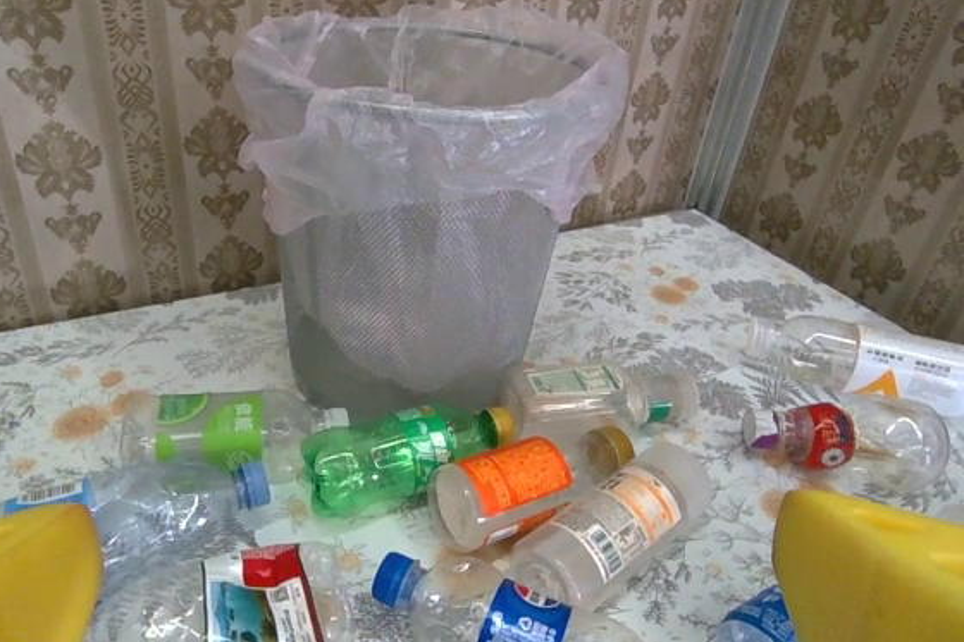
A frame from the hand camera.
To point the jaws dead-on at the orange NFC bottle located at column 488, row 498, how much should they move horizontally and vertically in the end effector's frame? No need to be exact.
4cm to the right / 24cm down
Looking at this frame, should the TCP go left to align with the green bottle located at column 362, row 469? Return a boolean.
true
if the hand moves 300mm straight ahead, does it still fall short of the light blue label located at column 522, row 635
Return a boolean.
false
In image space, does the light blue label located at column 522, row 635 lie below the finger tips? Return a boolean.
true
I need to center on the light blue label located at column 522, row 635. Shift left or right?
right
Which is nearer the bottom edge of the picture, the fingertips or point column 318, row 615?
point column 318, row 615
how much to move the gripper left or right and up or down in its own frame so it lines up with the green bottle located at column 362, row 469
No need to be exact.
4cm to the left / 24cm down
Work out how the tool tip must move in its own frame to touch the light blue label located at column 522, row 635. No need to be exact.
5cm to the right / 25cm down / 17cm forward
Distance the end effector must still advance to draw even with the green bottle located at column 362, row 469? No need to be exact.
29cm
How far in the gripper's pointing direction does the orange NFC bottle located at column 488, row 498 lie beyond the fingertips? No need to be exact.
26cm
